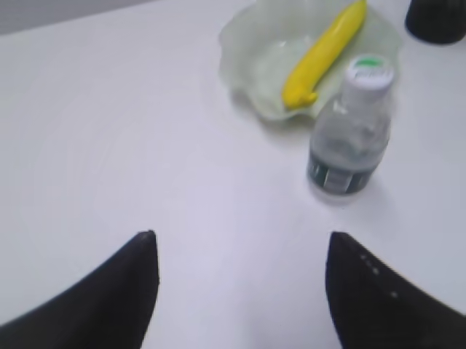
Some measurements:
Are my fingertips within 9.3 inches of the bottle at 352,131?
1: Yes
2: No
1
